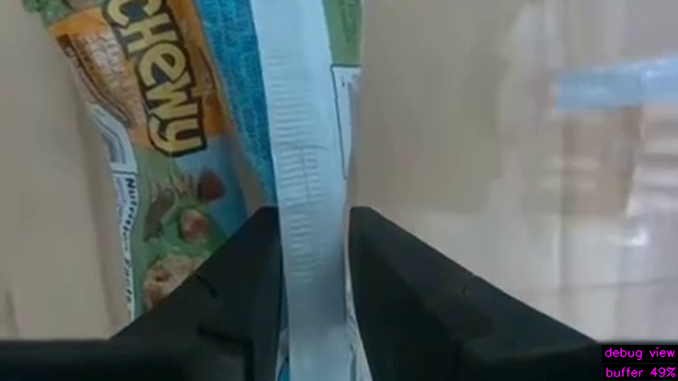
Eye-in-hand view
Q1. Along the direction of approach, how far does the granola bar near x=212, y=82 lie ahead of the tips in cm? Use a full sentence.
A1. The axial distance from the jaws to the granola bar near x=212, y=82 is 0.9 centimeters.

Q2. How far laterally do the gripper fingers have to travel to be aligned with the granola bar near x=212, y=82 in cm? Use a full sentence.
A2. To be in line with the granola bar near x=212, y=82, the fingertips should slide 2.0 centimeters left.

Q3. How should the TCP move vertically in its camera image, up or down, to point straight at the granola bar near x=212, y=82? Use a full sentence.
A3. In my own camera frame, to point at the granola bar near x=212, y=82 I have to go up.

